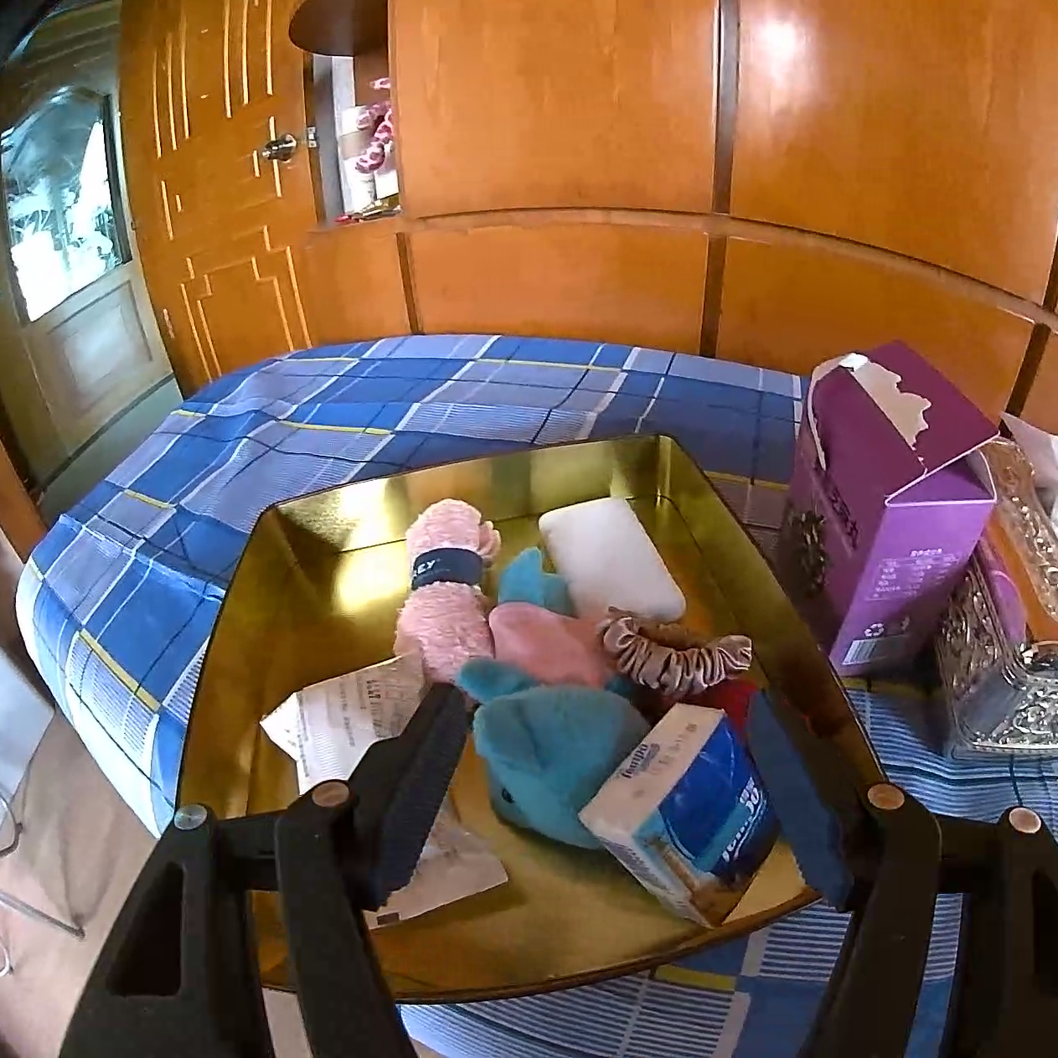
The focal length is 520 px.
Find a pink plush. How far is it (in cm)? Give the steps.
Location: (551, 647)
Endpoints: (492, 633), (609, 661)
Size in the image = sqrt((609 - 492)^2 + (661 - 633)^2) = 120 px
Physical size ≈ 5.2 cm
Depth = focal length * physical size / size in the image = 520 * 5.2 / 120 = 22.5 cm
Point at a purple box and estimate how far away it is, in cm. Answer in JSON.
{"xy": [891, 508], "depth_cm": 16.5}
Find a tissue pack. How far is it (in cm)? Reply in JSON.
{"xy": [686, 818], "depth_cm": 13.5}
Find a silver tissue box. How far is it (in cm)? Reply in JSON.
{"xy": [1026, 636], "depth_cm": 15.1}
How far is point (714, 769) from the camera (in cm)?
14.4
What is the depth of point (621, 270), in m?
0.498
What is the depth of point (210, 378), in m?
1.250
